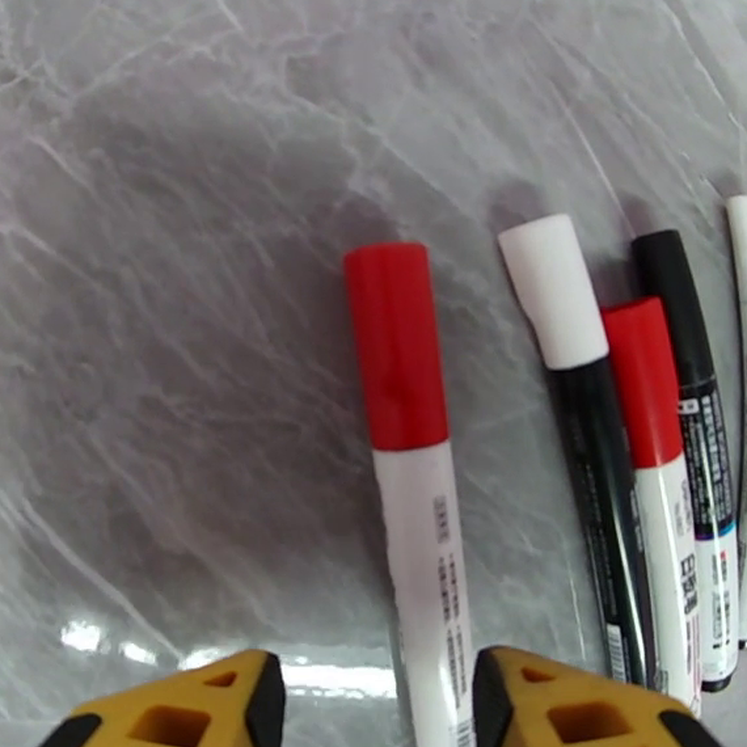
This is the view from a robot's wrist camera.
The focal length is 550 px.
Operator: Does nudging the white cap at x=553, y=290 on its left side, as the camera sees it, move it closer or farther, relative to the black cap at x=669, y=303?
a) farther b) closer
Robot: b) closer
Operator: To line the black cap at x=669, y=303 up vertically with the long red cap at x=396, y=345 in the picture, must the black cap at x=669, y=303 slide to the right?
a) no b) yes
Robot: a) no
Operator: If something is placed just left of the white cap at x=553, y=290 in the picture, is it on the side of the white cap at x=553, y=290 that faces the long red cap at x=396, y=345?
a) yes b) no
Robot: a) yes
